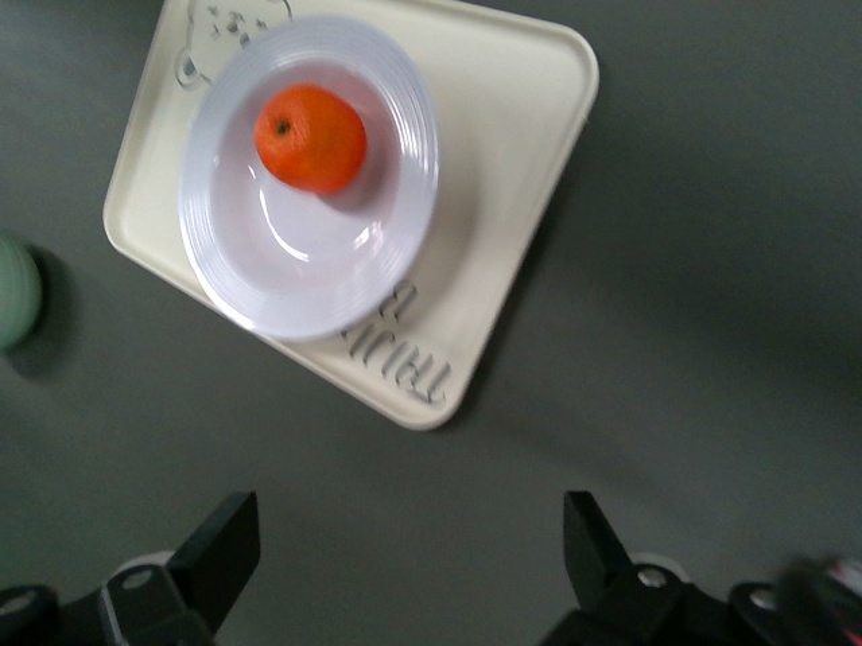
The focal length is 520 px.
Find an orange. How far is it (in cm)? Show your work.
Location: (311, 136)
Opposite edges: (260, 113), (361, 164)
Apparent size = sqrt((361 - 260)^2 + (164 - 113)^2) = 113 px
Actual size ≈ 7.1 cm
Depth = focal length * actual size / apparent size = 520 * 7.1 / 113 = 32.7 cm
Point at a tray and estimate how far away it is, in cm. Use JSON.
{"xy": [512, 150], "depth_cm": 33.0}
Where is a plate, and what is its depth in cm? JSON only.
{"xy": [216, 257], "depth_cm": 41.0}
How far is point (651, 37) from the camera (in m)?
0.299
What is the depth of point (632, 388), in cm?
30.3
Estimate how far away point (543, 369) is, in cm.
32.4
